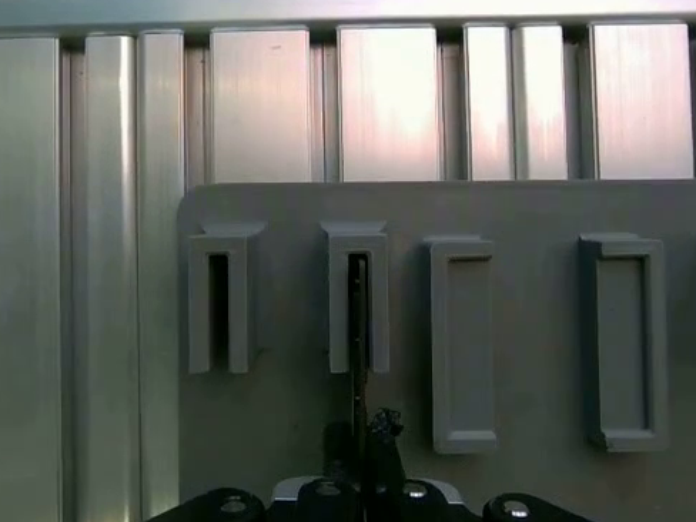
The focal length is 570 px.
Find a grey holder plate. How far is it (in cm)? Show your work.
Pixel: (552, 320)
Endpoints: (472, 183), (472, 498)
Apparent size = 498 - 183 = 315 px
True size ≈ 9.3 cm
Distance from the camera = focal length · true size / apparent size = 570 · 9.3 / 315 = 16.8 cm
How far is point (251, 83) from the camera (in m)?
0.17
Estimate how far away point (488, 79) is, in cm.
17.6
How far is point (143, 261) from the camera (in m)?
0.17
